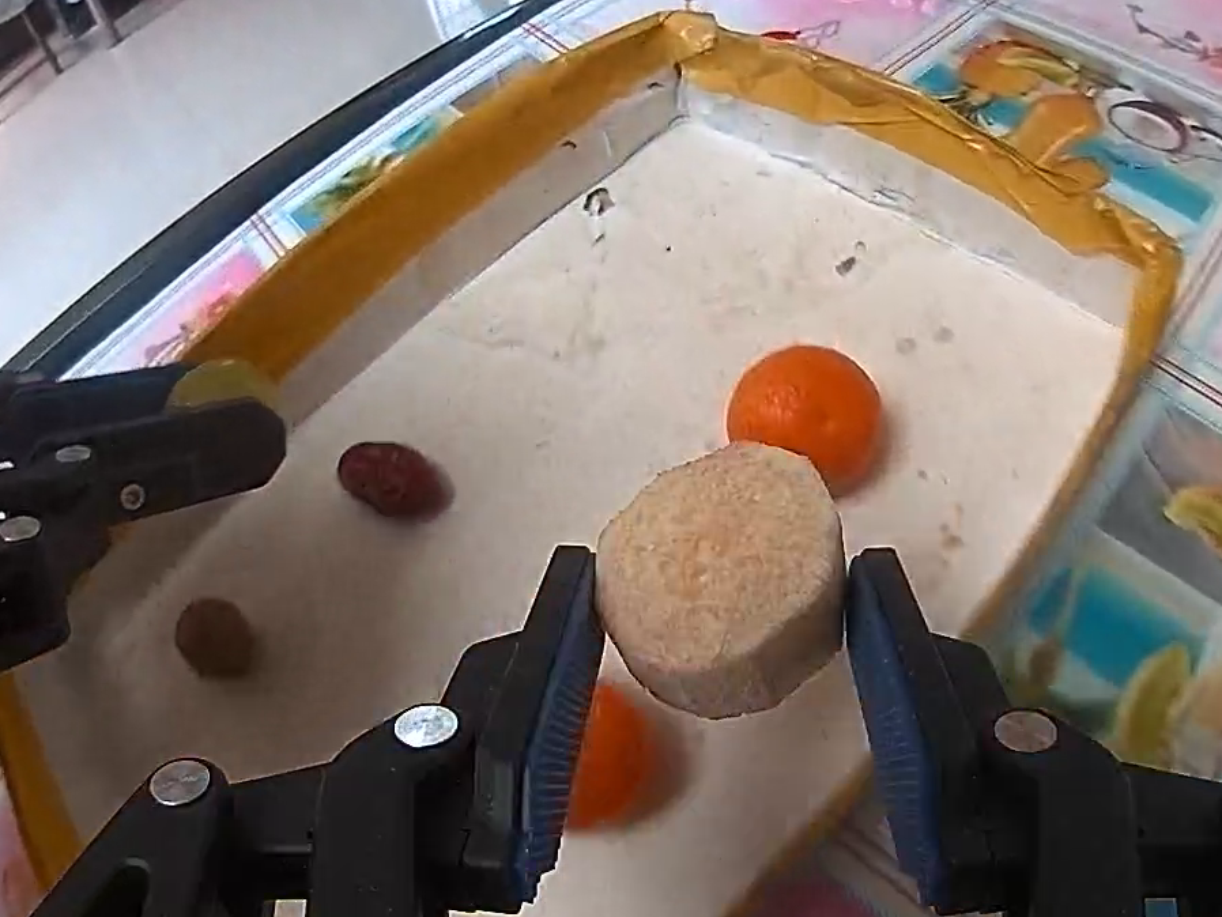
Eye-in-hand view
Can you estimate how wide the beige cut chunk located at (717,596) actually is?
My estimate is 3.4 centimeters.

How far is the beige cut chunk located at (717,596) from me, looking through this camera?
Its depth is about 10.6 centimeters.

